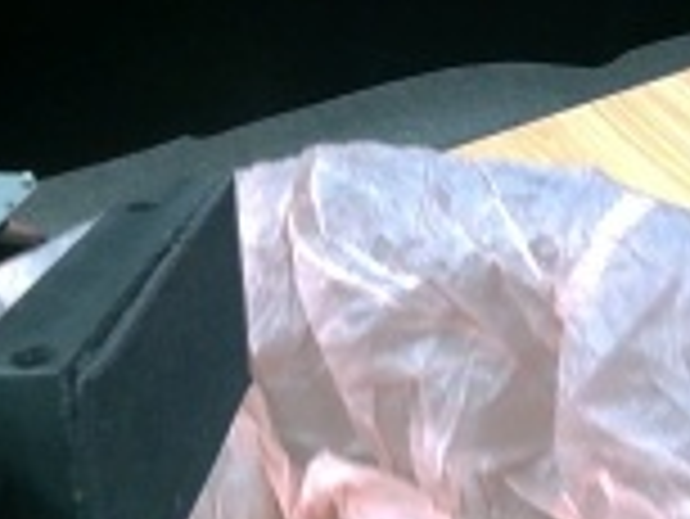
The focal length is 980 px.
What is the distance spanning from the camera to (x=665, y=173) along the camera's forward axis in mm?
639

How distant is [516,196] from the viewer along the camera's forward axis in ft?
0.742

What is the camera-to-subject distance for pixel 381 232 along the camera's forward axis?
229 millimetres

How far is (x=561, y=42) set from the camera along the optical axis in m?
1.476

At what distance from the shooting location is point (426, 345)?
22.5 centimetres

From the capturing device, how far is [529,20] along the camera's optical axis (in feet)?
4.704

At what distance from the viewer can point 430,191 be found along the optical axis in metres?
0.231

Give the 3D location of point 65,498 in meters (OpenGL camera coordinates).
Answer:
(-0.019, -0.016, -0.073)

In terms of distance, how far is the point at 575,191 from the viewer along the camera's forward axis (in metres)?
0.222

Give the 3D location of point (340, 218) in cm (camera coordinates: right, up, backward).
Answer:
(0.0, 1.0, -23.1)

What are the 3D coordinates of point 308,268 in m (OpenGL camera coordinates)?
(-0.007, -0.002, -0.228)

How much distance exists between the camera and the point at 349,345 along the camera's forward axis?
0.226m
